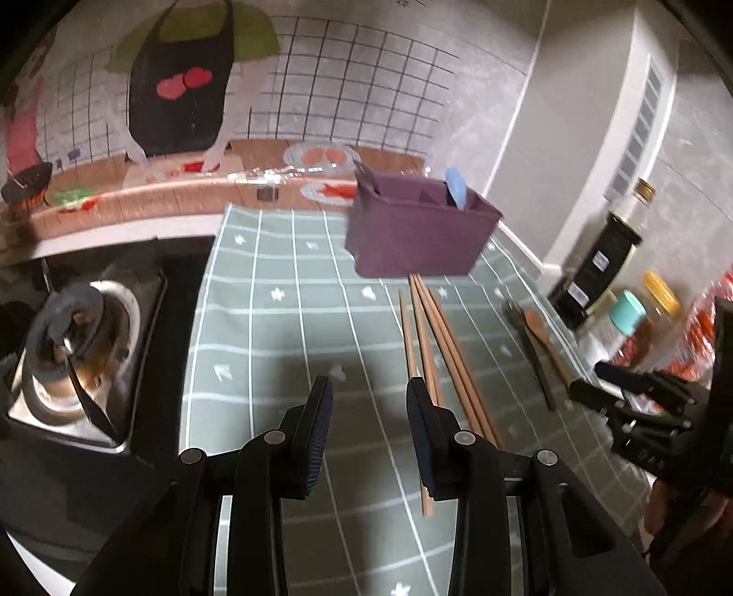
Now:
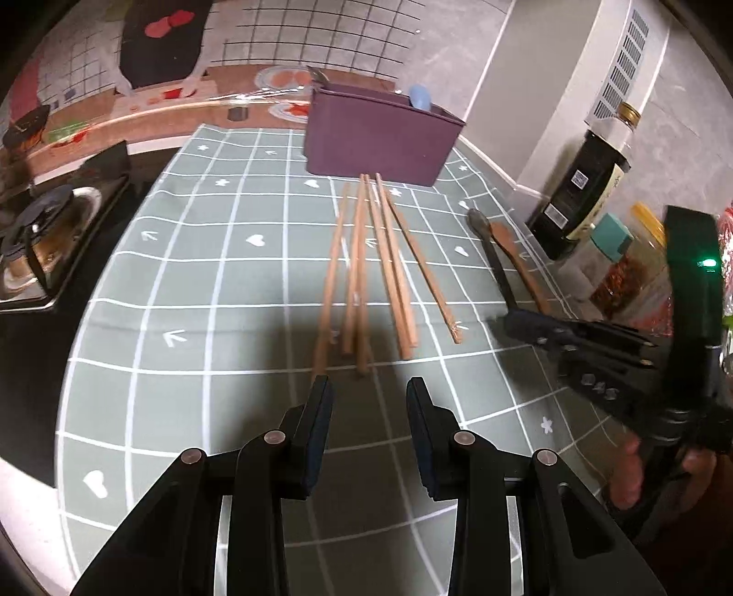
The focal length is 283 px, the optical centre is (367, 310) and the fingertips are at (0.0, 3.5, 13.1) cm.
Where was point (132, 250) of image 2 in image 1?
[208, 394]
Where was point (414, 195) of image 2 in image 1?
[458, 292]
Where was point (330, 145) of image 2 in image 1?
[382, 250]
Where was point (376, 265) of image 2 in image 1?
[448, 386]
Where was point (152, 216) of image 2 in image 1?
[214, 346]
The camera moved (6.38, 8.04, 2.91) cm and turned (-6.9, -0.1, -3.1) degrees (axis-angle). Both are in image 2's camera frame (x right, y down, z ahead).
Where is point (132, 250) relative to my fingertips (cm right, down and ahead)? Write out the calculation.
In image 1: (208, 394)
Lens distortion: too large to triangulate
Estimated depth ≈ 16.4 cm
Right of the camera ≈ -18.8 cm
Down from the camera ≈ -4.8 cm
Offset = (right, down, depth) - fingertips = (-18.8, -4.8, 16.4) - (0.0, 3.5, 13.1) = (-18.8, -8.3, 3.3) cm
Between the fingers? no
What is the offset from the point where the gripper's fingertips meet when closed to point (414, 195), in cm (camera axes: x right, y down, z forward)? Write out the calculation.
In image 1: (458, 292)
Lens distortion: too large to triangulate
Estimated depth ≈ 32.2 cm
Right of the camera ≈ 5.7 cm
Down from the camera ≈ -14.1 cm
Offset = (right, down, depth) - fingertips = (5.7, -14.1, 32.2) - (0.0, 3.5, 13.1) = (5.7, -17.6, 19.1) cm
Between the fingers? no
